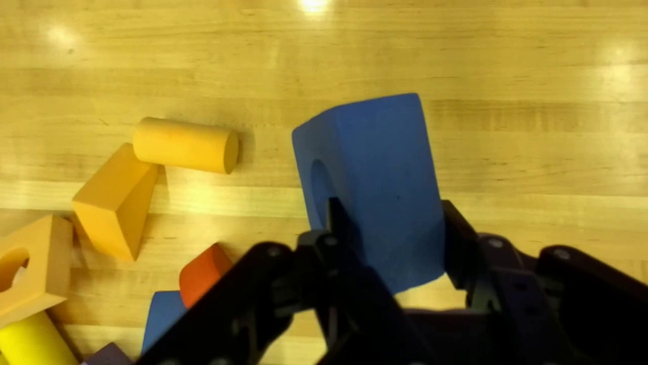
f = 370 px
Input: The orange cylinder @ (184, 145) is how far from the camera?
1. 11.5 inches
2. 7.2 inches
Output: 1
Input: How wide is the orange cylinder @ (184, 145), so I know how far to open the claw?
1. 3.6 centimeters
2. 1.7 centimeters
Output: 1
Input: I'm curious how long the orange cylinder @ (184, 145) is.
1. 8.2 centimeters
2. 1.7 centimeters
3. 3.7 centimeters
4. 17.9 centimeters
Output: 1
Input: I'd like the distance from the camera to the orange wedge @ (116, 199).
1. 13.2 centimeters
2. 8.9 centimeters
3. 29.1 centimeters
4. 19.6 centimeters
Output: 3
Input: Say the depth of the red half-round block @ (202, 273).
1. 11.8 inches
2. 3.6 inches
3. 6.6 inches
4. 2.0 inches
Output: 1
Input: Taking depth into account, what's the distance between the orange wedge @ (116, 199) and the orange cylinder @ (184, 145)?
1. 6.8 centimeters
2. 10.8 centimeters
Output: 1
